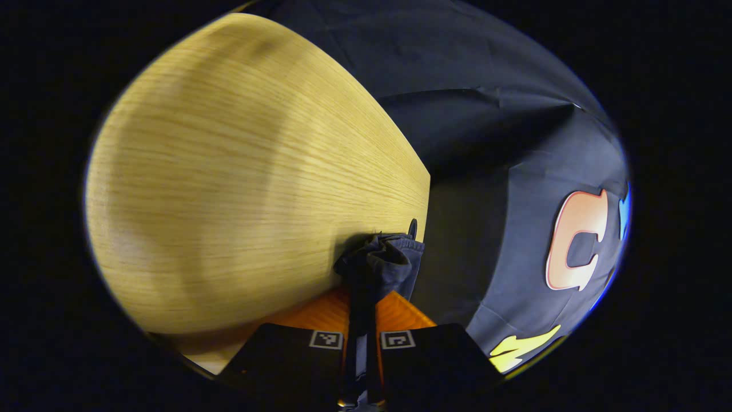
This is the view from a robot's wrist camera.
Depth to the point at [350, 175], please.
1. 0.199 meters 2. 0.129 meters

2. 0.129 meters

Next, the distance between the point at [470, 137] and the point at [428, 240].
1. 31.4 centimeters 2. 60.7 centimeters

1. 31.4 centimeters

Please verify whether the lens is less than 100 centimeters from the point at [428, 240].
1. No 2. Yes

2. Yes

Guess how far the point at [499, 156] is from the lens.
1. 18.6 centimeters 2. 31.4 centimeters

2. 31.4 centimeters

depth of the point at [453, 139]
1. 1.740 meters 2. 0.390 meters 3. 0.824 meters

2. 0.390 meters

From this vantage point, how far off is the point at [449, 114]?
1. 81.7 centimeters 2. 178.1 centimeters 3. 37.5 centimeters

3. 37.5 centimeters

